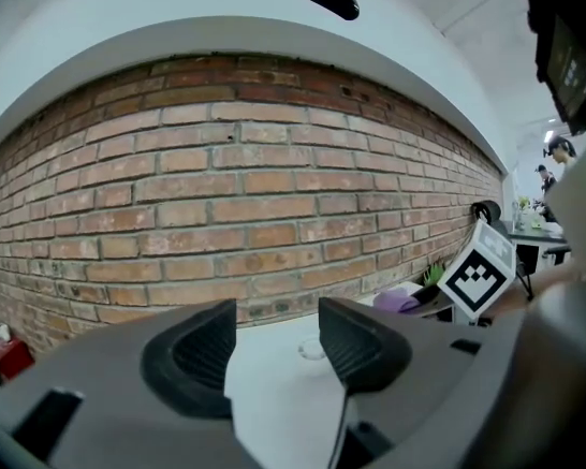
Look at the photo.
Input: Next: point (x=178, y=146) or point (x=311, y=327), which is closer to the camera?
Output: Point (x=178, y=146)
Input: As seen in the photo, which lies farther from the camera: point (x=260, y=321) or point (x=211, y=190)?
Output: Point (x=260, y=321)
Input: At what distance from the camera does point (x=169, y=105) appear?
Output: 241 millimeters
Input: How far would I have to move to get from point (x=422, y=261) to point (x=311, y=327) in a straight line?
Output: 495 millimeters
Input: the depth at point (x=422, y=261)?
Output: 533 millimeters
